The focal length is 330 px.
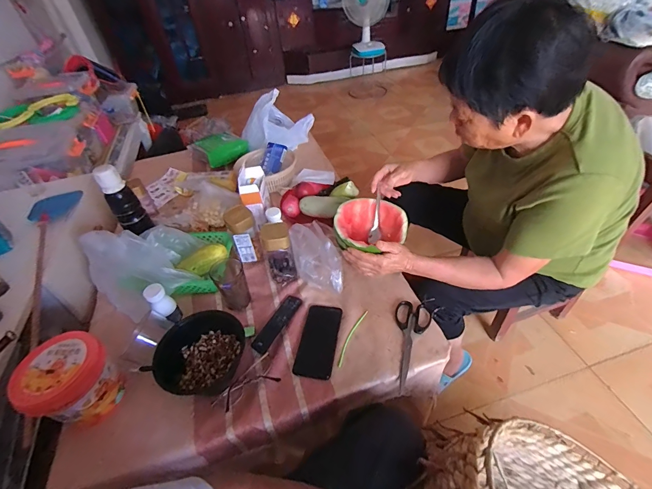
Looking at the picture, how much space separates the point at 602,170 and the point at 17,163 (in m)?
1.578

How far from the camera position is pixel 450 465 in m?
0.498

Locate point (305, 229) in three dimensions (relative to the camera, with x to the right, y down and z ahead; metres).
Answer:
(-0.050, -0.036, 0.814)

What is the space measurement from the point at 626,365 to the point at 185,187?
4.947 ft

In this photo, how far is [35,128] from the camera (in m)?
1.161

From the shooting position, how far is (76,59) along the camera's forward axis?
4.749ft

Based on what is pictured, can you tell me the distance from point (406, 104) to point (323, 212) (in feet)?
6.830

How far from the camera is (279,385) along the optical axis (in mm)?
629

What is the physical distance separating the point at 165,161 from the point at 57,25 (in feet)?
5.269

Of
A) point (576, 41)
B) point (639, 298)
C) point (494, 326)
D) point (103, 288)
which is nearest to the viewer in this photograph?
point (576, 41)

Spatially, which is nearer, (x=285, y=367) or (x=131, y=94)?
(x=285, y=367)

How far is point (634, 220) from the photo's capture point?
871 millimetres

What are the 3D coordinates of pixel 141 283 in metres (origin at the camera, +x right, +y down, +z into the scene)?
(-0.441, 0.094, 0.785)

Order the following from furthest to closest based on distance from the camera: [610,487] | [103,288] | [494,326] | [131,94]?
[131,94] > [494,326] > [103,288] > [610,487]

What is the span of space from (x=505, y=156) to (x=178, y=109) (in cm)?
255.9

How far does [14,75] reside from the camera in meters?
1.348

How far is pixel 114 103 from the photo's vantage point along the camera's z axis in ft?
5.120

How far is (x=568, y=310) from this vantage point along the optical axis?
44.95 inches

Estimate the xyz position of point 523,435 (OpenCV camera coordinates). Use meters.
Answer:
(0.363, 0.352, 0.606)

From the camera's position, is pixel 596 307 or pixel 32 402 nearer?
pixel 32 402

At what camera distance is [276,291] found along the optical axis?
79.1 cm

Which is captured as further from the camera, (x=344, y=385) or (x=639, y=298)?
(x=639, y=298)

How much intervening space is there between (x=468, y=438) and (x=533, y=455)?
0.224 meters
